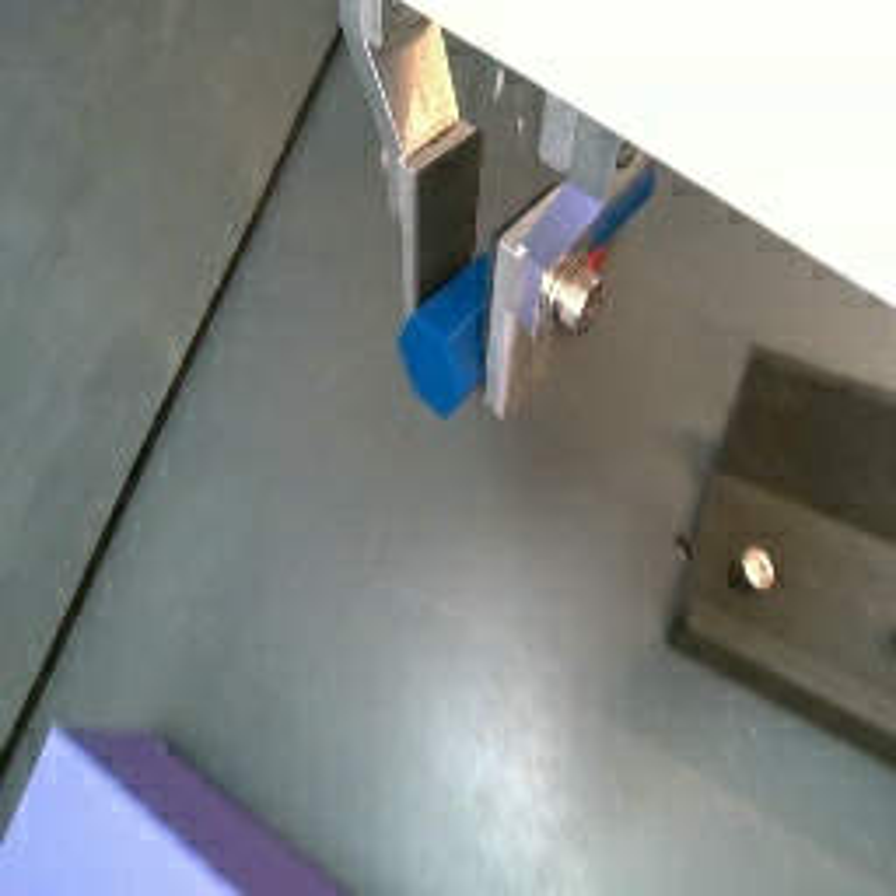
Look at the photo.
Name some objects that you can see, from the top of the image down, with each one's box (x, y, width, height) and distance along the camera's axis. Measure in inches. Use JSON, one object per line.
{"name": "black metal block", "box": [672, 354, 224, 409], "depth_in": 8.1}
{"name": "purple block", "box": [0, 728, 340, 168], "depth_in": 7.8}

